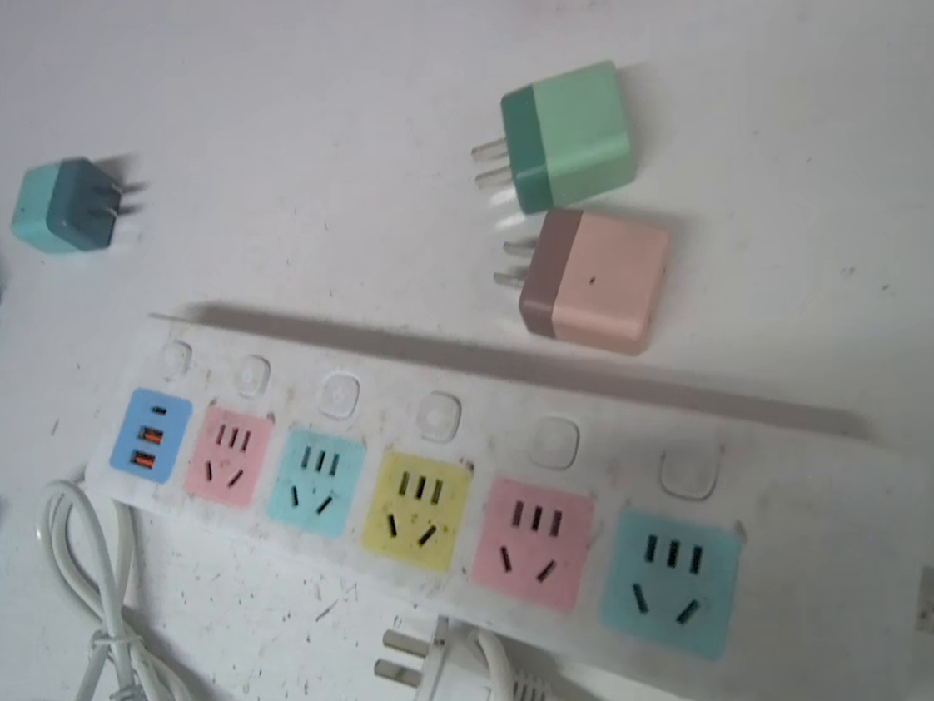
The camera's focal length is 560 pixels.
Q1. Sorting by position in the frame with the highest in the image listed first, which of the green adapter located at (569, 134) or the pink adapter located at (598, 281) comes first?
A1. the green adapter

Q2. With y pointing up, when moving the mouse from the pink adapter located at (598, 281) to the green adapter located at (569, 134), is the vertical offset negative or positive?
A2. positive

